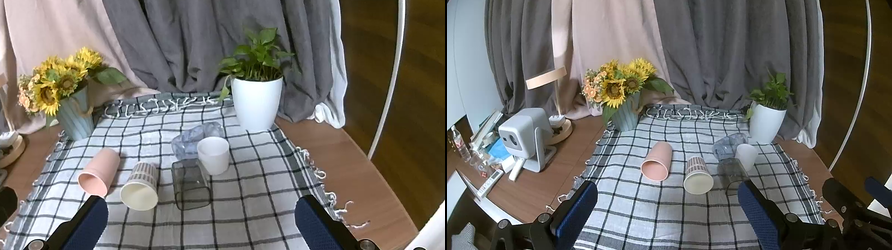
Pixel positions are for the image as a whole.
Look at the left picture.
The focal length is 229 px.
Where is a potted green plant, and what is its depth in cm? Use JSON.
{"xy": [255, 88], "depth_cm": 54.0}
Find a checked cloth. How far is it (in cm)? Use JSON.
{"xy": [198, 247], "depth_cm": 35.3}
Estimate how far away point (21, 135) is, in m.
0.750
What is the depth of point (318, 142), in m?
0.570
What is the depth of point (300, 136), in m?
0.597
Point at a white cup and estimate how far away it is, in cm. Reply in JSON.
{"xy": [213, 150], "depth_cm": 48.1}
